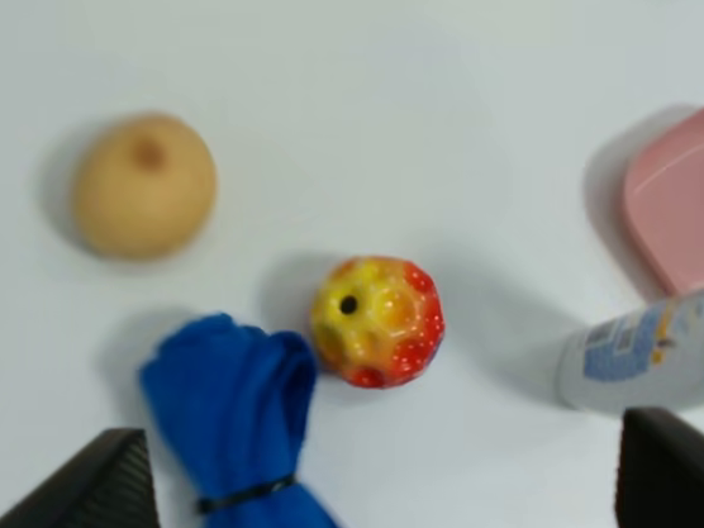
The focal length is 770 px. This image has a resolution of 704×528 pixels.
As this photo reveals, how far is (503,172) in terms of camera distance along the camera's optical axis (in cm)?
45.9

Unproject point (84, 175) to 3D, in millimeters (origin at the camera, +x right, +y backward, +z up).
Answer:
(-118, -341, 39)

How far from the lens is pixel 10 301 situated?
1.232ft

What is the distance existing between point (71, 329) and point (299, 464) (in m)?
0.131

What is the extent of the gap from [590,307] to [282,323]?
18.2cm

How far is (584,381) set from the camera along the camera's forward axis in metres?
0.404

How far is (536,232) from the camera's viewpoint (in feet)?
1.490

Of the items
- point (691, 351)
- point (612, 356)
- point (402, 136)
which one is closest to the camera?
point (691, 351)

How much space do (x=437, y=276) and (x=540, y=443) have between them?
0.350ft

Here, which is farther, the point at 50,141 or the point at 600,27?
the point at 600,27

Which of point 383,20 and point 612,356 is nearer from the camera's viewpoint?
point 612,356

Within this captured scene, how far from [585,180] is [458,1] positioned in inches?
5.34

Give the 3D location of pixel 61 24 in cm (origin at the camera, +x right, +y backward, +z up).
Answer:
(-15.5, -41.3, 12.7)

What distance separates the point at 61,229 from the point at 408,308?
181 mm

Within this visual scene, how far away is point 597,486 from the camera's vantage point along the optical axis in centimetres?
42.2

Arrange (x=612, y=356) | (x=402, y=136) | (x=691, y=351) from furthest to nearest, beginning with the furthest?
(x=402, y=136)
(x=612, y=356)
(x=691, y=351)

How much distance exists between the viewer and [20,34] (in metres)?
0.407

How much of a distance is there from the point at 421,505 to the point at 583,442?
0.100 metres

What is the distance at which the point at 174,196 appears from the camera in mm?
346

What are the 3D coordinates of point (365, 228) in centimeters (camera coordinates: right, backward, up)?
(0.7, -42.8, 2.0)

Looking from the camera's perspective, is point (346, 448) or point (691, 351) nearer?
point (691, 351)

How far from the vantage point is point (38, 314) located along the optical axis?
377 millimetres

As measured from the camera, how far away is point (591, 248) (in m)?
0.461
